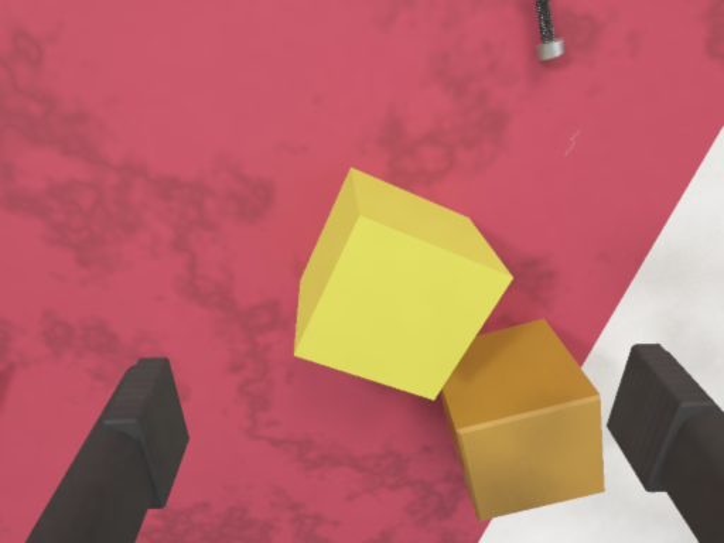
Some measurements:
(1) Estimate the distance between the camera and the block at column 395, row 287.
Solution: About 12.5 cm.
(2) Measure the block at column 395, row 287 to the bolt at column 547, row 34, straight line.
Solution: About 8.2 cm.
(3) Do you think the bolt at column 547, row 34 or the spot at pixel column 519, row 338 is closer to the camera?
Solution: The bolt at column 547, row 34.
